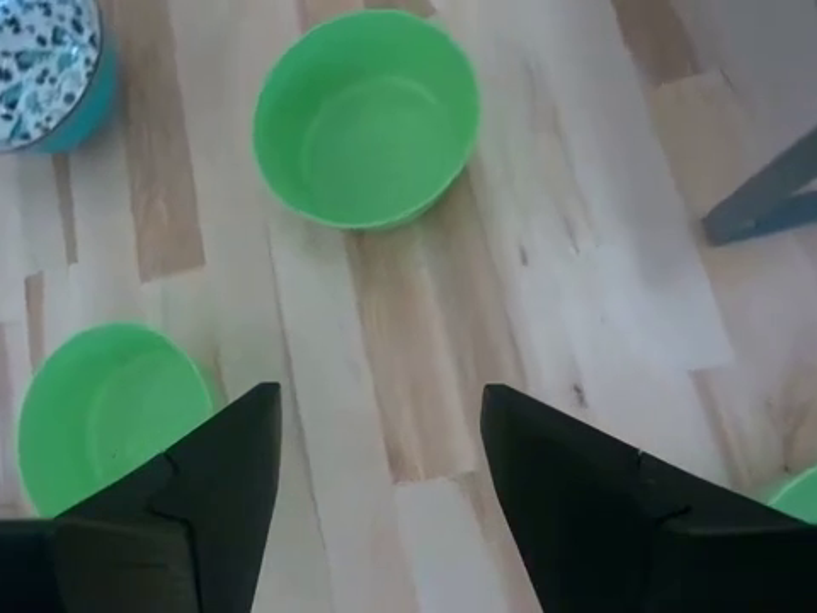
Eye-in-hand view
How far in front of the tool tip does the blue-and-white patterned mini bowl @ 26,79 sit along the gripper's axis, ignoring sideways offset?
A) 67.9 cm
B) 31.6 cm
B)
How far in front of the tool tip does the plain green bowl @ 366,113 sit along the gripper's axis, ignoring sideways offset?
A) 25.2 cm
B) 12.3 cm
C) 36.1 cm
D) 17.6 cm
A)
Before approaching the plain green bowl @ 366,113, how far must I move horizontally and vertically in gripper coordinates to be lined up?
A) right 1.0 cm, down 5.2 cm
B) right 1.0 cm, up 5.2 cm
B)
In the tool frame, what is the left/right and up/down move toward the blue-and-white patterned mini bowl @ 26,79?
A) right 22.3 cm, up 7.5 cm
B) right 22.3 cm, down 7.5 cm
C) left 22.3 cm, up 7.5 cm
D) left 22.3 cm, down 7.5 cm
C)
